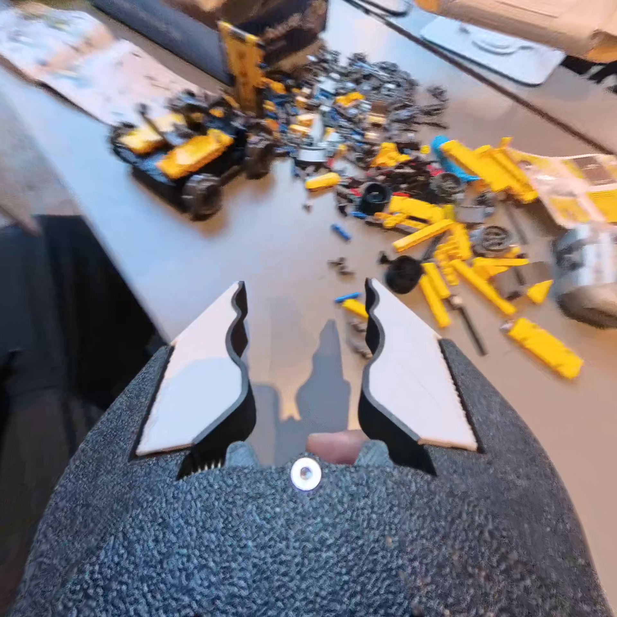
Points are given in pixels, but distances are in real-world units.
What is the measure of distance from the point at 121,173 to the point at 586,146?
1.992 ft

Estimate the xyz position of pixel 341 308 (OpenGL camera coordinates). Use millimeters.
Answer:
(30, 0, -235)

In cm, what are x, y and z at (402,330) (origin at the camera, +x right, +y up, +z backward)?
(3.5, -0.8, -9.8)

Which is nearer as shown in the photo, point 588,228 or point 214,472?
point 214,472

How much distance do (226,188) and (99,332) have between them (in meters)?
0.218

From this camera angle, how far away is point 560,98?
0.412 meters

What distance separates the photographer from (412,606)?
0.122 feet

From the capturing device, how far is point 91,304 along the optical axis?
306mm

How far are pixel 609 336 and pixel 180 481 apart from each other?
1.194ft

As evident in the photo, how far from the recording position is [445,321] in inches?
8.99

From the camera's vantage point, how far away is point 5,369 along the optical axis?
0.251m

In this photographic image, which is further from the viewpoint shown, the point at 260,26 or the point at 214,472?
the point at 260,26

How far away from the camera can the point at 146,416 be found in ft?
0.217

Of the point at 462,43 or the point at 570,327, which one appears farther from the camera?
the point at 462,43

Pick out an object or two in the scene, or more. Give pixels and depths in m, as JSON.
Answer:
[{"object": "half-built yellow vehicle", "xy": [180, 156], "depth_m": 0.243}, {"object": "small blue pin", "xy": [347, 296], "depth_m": 0.234}]

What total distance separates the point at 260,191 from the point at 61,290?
258mm

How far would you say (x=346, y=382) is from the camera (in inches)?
8.22

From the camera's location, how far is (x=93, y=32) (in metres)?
0.359
